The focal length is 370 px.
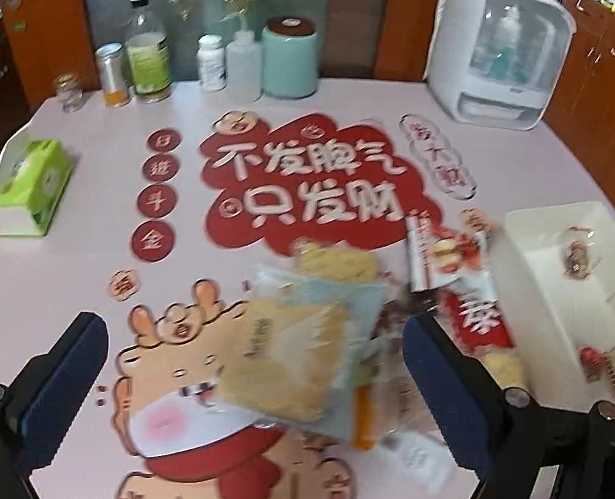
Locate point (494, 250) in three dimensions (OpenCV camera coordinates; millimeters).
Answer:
(223, 6, 404)

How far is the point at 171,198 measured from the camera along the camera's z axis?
45.3 cm

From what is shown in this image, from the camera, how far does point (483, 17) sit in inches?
19.42

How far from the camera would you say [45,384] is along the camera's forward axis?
6.7 cm

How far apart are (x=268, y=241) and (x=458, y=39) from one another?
0.498 metres

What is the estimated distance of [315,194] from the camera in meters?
0.489

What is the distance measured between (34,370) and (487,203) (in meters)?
0.577

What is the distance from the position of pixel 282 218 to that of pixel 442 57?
473 millimetres

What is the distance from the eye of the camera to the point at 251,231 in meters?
0.437

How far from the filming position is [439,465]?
0.294m

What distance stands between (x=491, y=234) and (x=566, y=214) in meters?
0.118

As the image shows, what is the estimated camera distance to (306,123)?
591 mm

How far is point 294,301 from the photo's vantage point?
1.102 feet

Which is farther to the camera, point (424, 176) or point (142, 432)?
point (424, 176)

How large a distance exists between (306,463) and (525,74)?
727 mm

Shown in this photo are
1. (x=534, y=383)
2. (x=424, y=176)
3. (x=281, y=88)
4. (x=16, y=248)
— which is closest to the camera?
(x=534, y=383)

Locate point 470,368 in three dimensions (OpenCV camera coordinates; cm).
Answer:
(4.2, 3.1, 8.6)

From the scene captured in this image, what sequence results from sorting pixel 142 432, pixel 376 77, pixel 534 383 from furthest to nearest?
pixel 376 77, pixel 534 383, pixel 142 432

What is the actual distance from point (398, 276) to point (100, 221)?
0.368 meters

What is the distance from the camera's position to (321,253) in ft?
1.304

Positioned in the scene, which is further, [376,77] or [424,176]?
[376,77]

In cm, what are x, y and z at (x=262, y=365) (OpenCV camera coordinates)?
(-3.6, 10.0, 30.7)

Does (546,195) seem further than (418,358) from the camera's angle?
Yes
